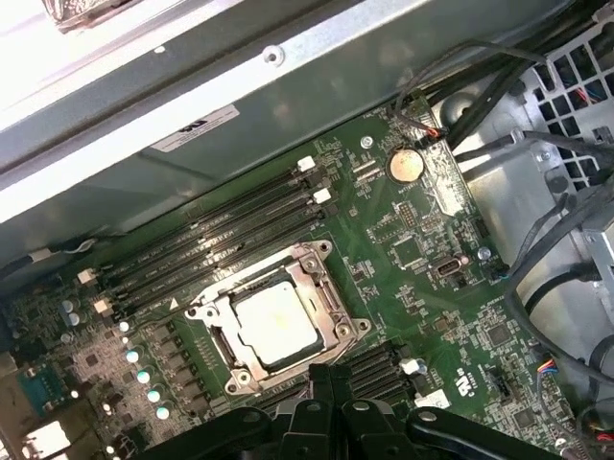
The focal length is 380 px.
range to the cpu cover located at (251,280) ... 23.7 centimetres
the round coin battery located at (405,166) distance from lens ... 22.8 centimetres
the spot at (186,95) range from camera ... 8.8 centimetres
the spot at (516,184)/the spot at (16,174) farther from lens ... the spot at (516,184)
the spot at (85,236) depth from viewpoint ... 21.6 centimetres
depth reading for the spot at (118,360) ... 24.6 centimetres
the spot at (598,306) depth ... 25.2 centimetres
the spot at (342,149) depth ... 23.4 centimetres
